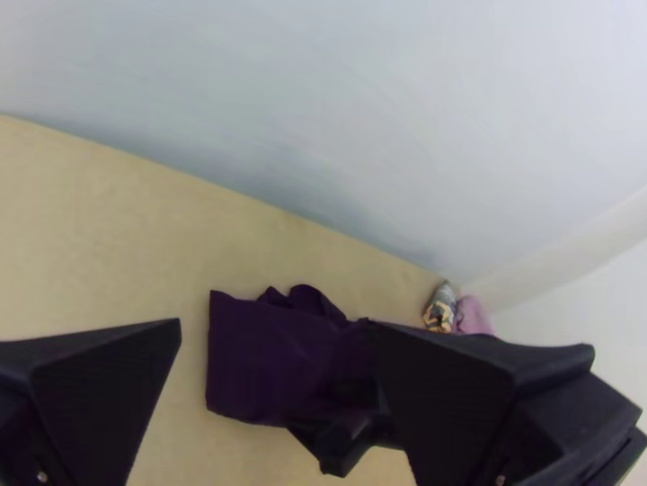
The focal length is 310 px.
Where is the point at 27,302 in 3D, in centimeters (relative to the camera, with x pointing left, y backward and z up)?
(30.2, -20.7, -6.2)

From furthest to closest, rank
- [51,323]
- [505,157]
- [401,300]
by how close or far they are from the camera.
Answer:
[401,300]
[505,157]
[51,323]

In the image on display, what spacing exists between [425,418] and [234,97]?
1.259ft

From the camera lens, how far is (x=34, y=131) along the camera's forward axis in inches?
10.32

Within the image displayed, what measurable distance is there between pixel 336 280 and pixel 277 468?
12.47 inches

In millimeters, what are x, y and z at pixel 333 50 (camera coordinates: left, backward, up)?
(-20, -309, 219)

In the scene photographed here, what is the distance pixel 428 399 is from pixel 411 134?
0.438 metres

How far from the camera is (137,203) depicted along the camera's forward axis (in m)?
0.343

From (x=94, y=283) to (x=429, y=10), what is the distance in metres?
0.485

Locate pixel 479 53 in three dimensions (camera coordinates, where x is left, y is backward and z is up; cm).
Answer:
(-21.4, -31.1, 24.1)

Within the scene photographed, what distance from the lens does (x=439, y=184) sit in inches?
22.14

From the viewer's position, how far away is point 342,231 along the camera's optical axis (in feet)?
2.198

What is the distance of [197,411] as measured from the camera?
0.293 metres

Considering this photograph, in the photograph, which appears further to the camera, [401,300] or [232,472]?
[401,300]

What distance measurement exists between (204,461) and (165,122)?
431mm

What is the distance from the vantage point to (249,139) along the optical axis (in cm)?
41.3

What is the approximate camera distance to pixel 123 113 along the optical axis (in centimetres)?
32.1

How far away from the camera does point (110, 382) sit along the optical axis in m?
0.054

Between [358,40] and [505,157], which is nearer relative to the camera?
[358,40]

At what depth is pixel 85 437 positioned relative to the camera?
0.136 ft

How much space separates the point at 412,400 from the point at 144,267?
33.9cm

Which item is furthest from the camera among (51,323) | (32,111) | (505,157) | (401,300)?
(401,300)

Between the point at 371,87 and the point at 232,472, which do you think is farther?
the point at 371,87
